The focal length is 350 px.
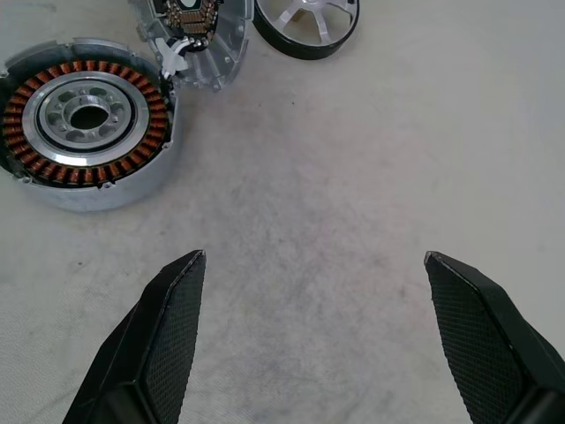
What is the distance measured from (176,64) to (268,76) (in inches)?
2.89

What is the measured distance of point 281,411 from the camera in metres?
0.159

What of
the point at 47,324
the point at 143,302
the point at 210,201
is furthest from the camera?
the point at 210,201

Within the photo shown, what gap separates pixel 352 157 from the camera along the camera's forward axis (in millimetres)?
216

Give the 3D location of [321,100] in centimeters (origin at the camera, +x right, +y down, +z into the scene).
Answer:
(2.9, -7.4, 22.8)

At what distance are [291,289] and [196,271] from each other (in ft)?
0.301

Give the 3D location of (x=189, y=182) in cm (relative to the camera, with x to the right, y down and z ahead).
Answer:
(-4.7, -1.6, 18.6)

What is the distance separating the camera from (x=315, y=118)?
0.221 metres

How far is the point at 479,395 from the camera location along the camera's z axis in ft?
0.246

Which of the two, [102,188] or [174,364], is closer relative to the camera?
[174,364]

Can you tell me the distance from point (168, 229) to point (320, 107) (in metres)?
0.124

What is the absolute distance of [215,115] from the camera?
204 mm

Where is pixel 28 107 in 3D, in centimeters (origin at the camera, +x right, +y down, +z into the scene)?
(-11.6, -4.9, 16.0)

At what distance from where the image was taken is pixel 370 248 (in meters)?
0.197

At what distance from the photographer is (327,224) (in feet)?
0.646

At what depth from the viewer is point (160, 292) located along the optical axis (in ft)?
0.252

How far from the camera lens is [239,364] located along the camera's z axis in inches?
6.38

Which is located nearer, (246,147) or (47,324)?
(47,324)

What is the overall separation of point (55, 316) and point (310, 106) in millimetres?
180

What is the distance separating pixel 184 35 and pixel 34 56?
0.075 meters

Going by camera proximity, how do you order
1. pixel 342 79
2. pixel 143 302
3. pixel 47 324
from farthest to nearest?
1. pixel 342 79
2. pixel 47 324
3. pixel 143 302

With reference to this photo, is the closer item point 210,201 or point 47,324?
point 47,324

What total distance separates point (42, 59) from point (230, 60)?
3.66 inches
